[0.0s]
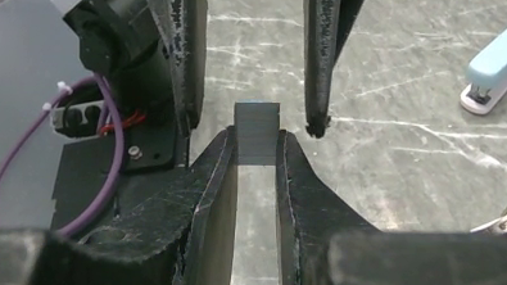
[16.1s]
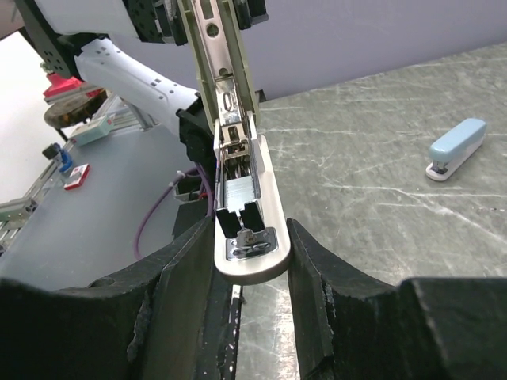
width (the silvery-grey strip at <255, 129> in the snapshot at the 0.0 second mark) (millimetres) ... 13
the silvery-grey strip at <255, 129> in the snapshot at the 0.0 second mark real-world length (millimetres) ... 19
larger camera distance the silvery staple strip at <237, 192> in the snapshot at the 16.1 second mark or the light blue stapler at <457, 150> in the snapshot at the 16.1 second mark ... light blue stapler
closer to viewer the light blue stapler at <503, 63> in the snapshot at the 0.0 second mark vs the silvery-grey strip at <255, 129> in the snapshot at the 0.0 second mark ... silvery-grey strip
